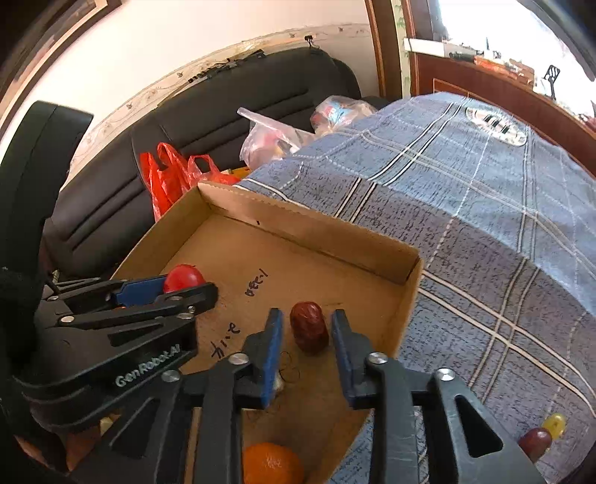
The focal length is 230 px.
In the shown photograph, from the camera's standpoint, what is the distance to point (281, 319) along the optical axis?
0.368ft

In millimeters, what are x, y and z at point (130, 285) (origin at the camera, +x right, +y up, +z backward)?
(-118, -20, -123)

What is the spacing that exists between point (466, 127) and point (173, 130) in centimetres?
96.5

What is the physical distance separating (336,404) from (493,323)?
11.9 cm

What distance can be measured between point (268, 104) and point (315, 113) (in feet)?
0.719

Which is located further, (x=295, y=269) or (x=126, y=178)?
(x=126, y=178)

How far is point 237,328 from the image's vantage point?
0.147m

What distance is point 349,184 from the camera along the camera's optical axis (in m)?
0.199

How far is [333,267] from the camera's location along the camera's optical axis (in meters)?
0.162

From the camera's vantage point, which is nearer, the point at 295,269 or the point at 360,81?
the point at 295,269

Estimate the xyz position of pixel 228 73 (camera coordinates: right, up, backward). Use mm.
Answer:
(-329, 796, -725)

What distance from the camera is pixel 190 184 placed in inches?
24.55

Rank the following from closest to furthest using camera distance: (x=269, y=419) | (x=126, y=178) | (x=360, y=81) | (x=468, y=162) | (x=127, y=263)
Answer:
(x=269, y=419)
(x=127, y=263)
(x=468, y=162)
(x=126, y=178)
(x=360, y=81)

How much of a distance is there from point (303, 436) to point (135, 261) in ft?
0.629

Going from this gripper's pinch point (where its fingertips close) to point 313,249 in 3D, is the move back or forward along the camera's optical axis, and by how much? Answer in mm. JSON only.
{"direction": "forward", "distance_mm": 44}

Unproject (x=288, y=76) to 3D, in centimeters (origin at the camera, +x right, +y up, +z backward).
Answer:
(-7.0, 77.7, -76.6)

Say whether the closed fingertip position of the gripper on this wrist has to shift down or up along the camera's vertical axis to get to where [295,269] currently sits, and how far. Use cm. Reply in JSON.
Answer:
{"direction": "up", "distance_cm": 2.7}

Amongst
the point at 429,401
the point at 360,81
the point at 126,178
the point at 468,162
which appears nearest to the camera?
the point at 429,401

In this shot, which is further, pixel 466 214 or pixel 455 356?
pixel 466 214

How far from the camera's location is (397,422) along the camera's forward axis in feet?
0.154

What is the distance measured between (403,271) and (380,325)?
3.6cm

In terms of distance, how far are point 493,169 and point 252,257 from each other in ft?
0.961

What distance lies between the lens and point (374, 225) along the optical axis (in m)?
0.176

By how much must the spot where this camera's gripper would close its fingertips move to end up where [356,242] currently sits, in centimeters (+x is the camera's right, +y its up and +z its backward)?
(3.2, 4.5, -1.3)

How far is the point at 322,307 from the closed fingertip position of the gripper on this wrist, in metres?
0.022

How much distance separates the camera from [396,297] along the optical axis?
14.2 centimetres

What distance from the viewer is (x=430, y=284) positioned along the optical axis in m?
0.144
